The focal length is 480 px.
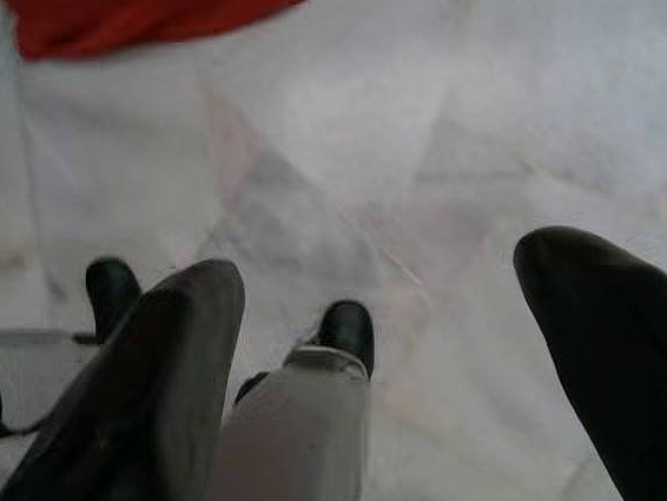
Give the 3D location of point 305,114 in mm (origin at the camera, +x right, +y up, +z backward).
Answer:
(-37, 179, -621)

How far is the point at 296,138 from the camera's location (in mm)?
625

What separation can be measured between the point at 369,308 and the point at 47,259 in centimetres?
46.4

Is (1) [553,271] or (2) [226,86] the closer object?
(1) [553,271]

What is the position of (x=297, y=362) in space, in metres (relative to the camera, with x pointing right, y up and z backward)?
(-0.029, -0.087, -0.376)

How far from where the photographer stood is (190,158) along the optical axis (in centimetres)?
64.0

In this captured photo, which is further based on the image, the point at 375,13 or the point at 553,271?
the point at 375,13

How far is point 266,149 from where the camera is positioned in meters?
0.629

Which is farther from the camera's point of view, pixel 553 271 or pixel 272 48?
pixel 272 48

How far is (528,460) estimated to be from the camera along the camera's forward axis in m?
0.639

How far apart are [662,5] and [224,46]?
551mm

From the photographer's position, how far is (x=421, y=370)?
636 millimetres

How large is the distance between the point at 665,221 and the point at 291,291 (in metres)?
0.490

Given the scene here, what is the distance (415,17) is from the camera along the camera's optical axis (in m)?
0.601

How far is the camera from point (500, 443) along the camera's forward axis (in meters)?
0.638

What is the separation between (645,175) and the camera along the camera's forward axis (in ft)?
1.989

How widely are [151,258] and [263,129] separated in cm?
23.8

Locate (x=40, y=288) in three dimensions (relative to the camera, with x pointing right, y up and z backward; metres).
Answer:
(-0.425, -0.054, -0.680)

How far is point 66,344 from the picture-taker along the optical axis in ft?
1.351

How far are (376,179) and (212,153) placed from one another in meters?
0.223

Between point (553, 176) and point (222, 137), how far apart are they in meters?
0.435
